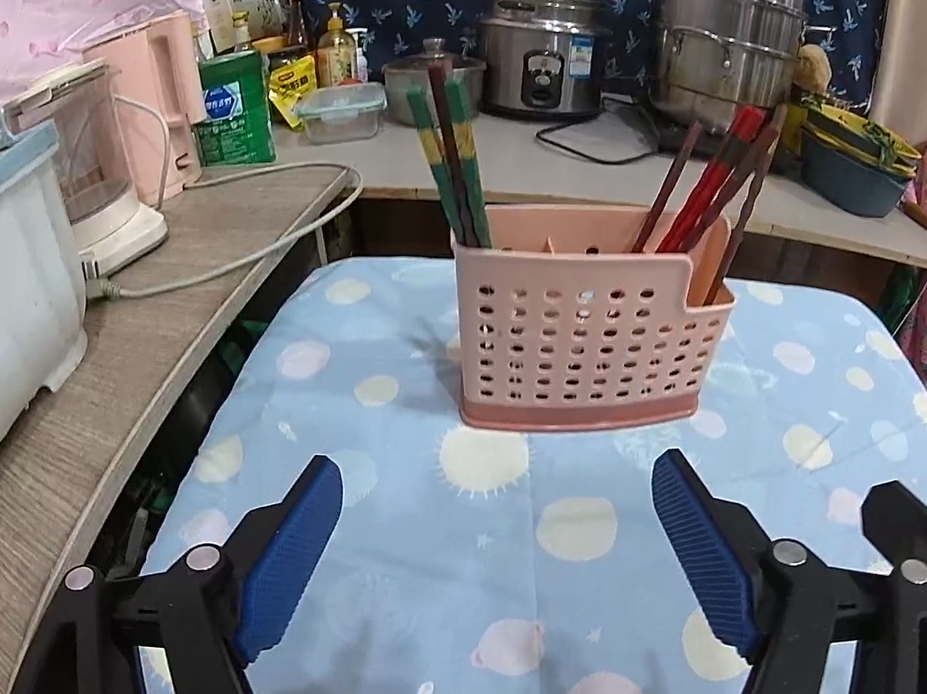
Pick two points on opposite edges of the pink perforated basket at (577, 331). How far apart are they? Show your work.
Real span ≈ 16.0 cm
Opposite edges: (593, 206), (596, 429)
Span in the image = sqrt((596 - 593)^2 + (429 - 206)^2) = 223 px
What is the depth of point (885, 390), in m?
0.36
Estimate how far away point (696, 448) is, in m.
0.33
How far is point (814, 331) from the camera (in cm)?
43.7
